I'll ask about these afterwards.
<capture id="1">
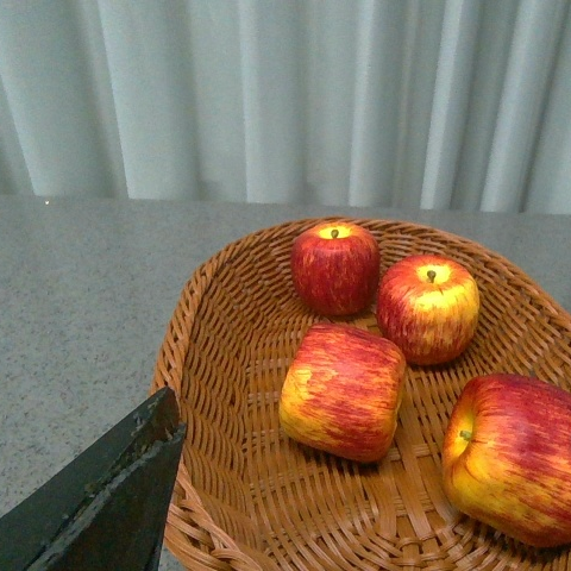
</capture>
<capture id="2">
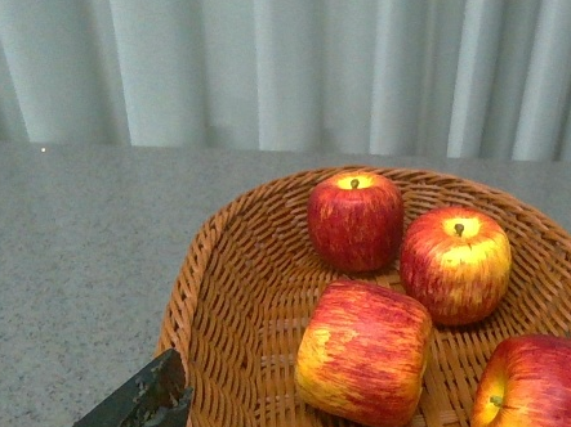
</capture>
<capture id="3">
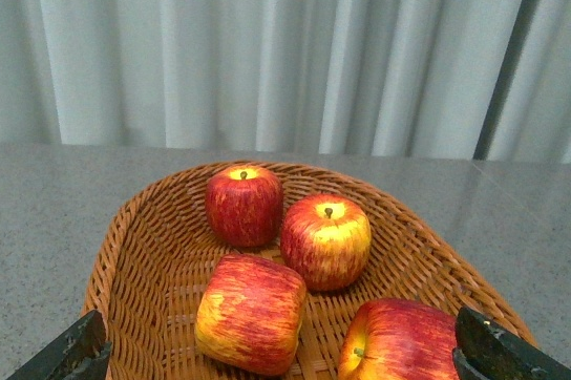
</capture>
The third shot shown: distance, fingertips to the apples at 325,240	204mm
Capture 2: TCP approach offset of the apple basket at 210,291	166mm
